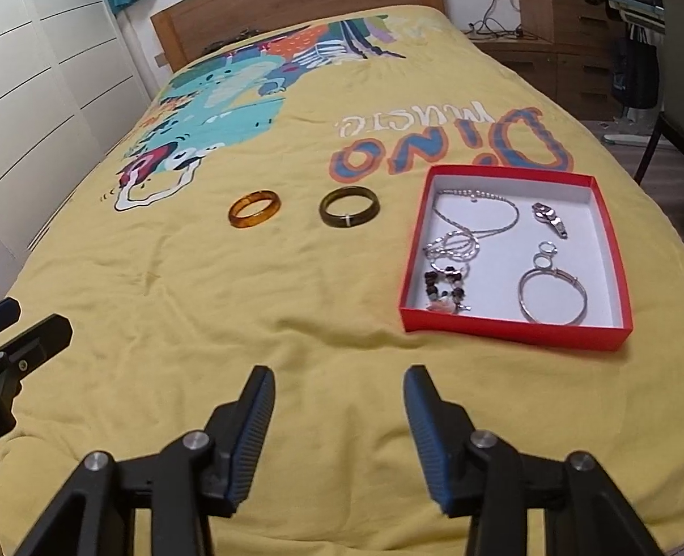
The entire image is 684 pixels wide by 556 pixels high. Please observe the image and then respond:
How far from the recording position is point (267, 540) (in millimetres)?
205

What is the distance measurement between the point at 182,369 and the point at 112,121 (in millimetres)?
1850

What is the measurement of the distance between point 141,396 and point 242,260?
200mm

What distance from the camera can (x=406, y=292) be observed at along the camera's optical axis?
11.78 inches

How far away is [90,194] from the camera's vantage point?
0.809 metres

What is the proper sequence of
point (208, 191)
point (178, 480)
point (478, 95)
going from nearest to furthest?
1. point (178, 480)
2. point (208, 191)
3. point (478, 95)

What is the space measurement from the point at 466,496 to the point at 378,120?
623 millimetres

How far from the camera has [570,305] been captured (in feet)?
0.886

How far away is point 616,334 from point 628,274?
0.352 feet

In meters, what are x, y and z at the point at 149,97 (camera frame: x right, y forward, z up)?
(-1.252, 1.795, 1.181)

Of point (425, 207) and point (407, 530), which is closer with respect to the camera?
point (407, 530)

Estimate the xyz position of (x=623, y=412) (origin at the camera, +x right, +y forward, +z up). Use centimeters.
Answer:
(22.1, 19.1, -10.4)

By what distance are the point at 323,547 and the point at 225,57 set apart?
1.725 meters

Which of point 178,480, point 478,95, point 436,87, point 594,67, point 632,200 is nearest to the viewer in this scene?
point 178,480

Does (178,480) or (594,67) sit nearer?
(178,480)

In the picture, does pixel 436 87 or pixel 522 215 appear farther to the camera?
pixel 436 87

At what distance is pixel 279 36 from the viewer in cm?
128.1

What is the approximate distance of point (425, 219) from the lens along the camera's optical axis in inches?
14.17

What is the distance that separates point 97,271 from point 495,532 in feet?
2.109

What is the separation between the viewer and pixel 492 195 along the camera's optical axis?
0.381 meters

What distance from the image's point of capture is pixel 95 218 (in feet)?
2.175

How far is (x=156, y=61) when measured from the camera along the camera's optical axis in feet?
5.407

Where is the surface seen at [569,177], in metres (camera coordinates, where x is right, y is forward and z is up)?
(0.265, 0.330, 0.117)
